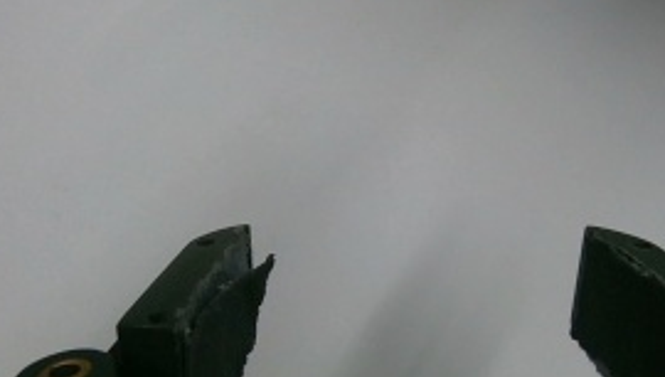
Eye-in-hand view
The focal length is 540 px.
Estimate the distance that separates the surface at (262, 331) and the surface at (382, 102). 11.3 cm.
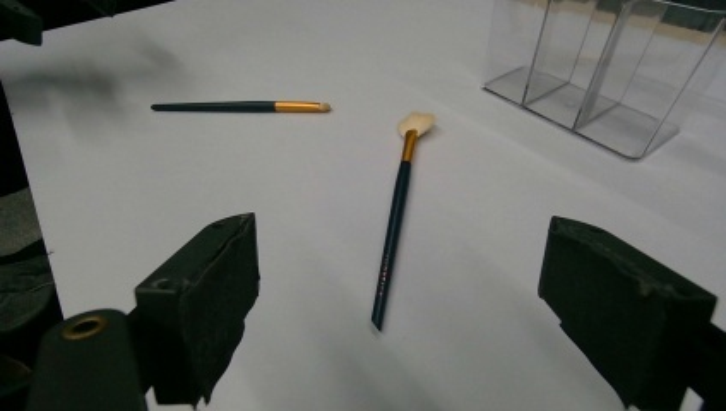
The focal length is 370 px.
Estimate the distance that separates the surface at (468, 57) and the surface at (278, 60). 18.2 cm.
